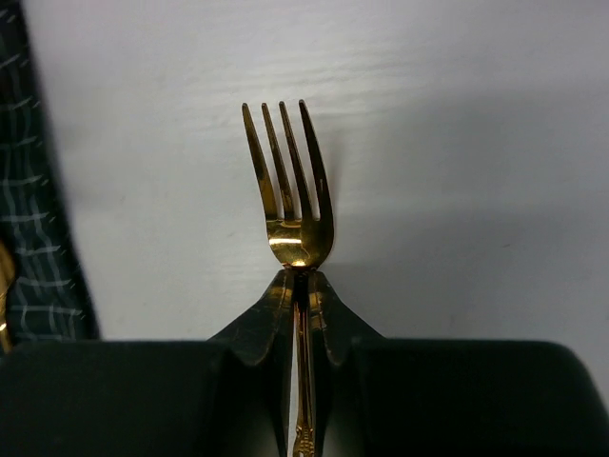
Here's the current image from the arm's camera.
(1) I'm trying to tell which is farther from the camera, the spot at pixel (563,27) or the spot at pixel (103,192).
Solution: The spot at pixel (103,192).
(2) Distance of the spot at pixel (317,256) from camera < 8.8 centimeters? (Y/N)
Solution: N.
(3) Looking at this photo, what's the depth of the spot at pixel (427,217)?
Solution: 13.7 centimeters.
(4) In the actual world, the spot at pixel (90,75) is how far from the spot at pixel (427,217)?
Solution: 14.0 centimeters.
(5) Tell me how far into the scene the spot at pixel (571,341) sits, measured from the camera.
Solution: 14.0 centimeters.
(6) Range to the spot at pixel (90,75)?
Solution: 14.5 centimeters.
(7) Please tell me the depth of the spot at pixel (582,291) as seen from the camera.
Solution: 13.5 centimeters.
